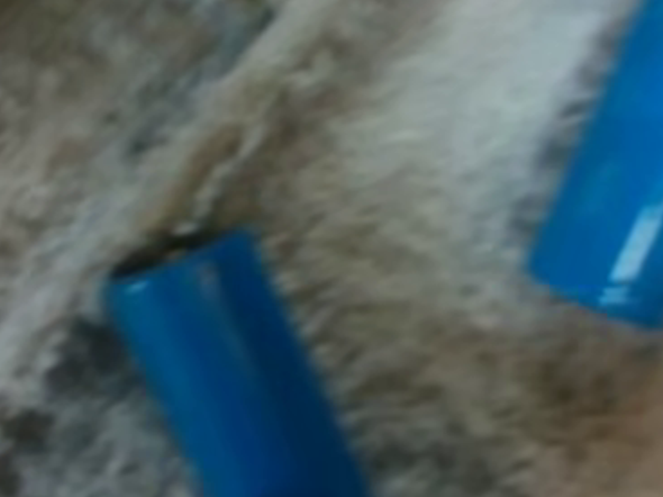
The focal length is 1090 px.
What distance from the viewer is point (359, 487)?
0.13 meters

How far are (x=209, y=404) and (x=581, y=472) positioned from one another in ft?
0.16

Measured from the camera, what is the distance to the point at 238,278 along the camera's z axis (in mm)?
121

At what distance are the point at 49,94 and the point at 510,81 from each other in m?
0.05

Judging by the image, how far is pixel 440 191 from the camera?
0.13 m

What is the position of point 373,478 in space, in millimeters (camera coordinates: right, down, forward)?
(5, 29, 139)

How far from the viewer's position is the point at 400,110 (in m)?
0.13

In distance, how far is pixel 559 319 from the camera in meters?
0.14

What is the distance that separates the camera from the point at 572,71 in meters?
0.13

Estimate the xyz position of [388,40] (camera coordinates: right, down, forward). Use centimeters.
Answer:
(0.7, -2.4, 12.9)

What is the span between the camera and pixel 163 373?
0.400 ft

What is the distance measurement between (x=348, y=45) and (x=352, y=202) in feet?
0.06

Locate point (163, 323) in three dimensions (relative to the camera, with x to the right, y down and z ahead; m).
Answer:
(-0.018, 0.008, 0.120)

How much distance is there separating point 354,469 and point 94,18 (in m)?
0.06

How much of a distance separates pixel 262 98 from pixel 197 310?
27 millimetres

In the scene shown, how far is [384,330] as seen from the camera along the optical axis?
0.14 meters

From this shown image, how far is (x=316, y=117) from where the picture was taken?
130 millimetres
